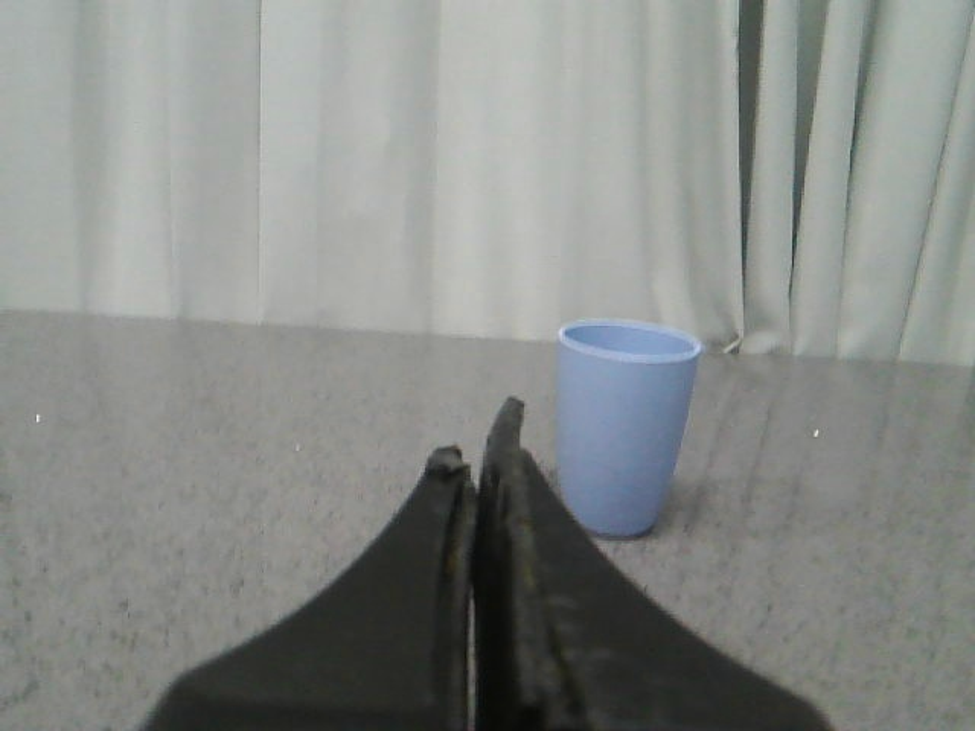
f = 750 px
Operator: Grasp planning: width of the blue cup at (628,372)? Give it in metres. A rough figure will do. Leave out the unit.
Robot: 0.07
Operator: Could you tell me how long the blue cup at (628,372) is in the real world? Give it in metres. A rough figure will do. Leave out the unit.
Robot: 0.13
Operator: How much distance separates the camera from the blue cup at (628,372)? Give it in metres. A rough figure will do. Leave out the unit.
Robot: 0.38
